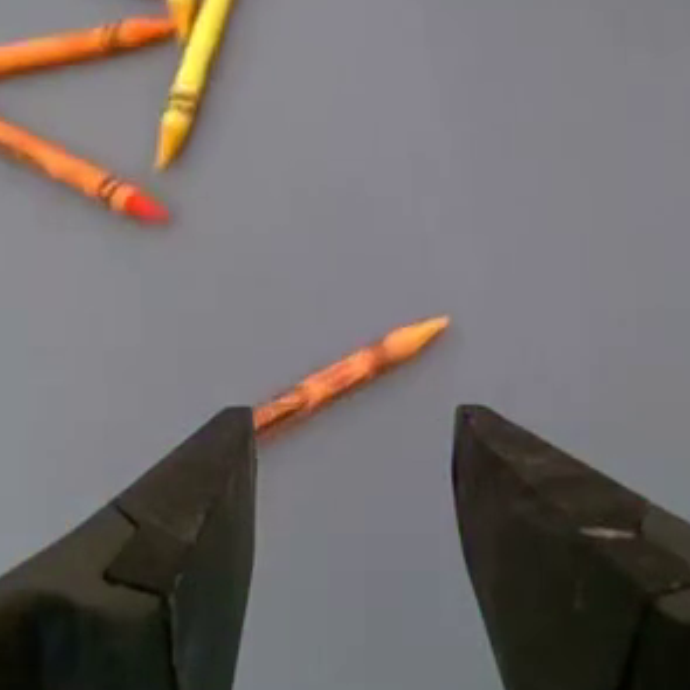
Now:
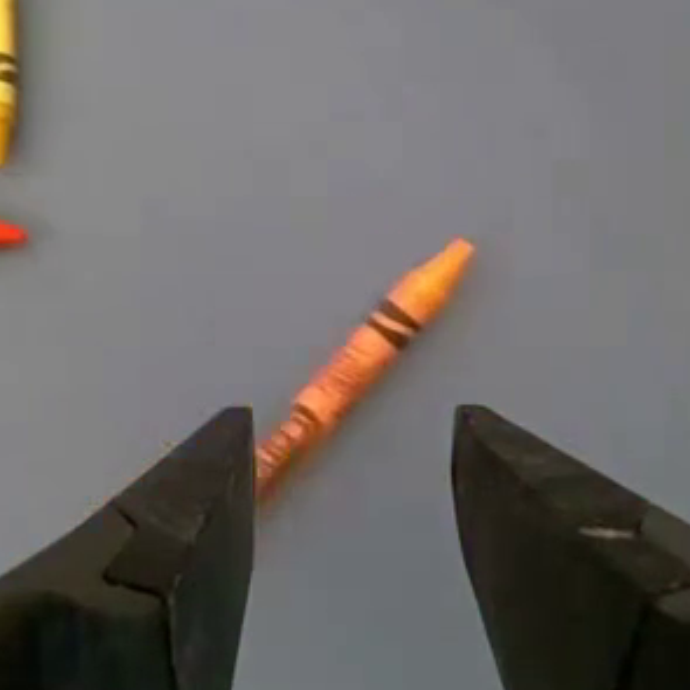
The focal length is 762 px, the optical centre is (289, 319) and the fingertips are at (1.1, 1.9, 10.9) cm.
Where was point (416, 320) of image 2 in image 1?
[396, 357]
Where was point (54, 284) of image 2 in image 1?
[177, 254]
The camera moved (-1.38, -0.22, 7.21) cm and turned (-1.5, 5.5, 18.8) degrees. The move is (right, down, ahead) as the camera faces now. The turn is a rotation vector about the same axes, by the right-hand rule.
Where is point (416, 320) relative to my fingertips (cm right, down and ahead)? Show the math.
In image 1: (396, 357)
Lens distortion: small
Corrected for the turn = (396, 357) rotated by (1.5, -5.5, -18.8) degrees = (327, 313)
Shift in x = 327 − 416 = -89 px
Pixels from centre = 327 − 289 = 38 px
Depth = (focal length × move right − pixels from centre × move ahead) ÷ shift = (762 × (-1.38) − 38 × 7.21) ÷ (-89) = (-1051.56 − 273.98) ÷ (-89) = -1325.54 ÷ (-89) = 14.9 cm
Right of the camera = (x − centre x) × depth ÷ focal length = (416 − 289) × 14.9 ÷ 762 = 2.5 cm
Down from the camera = (y − centre y) × depth ÷ focal length = (320 − 319) × 14.9 ÷ 762 = 0.0 cm
From the fingertips = (right, down, depth) − fingertips = (2.5, 0.0, 14.9) − (1.1, 1.9, 10.9) = (1.4, -1.9, 4.0) cm
Would closing now pinch that exact spot? no
